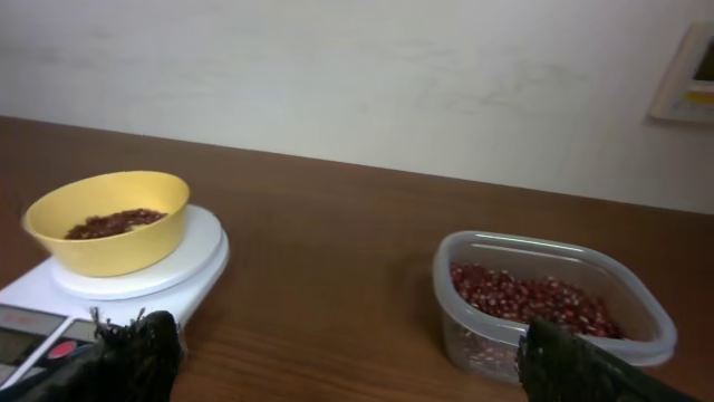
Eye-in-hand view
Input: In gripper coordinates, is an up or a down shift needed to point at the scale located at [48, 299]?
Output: down
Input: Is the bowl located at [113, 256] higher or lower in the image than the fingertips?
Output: higher
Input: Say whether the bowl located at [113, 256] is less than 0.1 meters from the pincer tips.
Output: no
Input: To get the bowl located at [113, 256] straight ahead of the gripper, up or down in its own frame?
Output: down
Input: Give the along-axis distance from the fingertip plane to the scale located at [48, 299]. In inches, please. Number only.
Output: 6.1
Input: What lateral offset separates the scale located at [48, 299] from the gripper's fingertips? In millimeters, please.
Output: left by 246
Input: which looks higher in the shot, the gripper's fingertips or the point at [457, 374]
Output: the gripper's fingertips
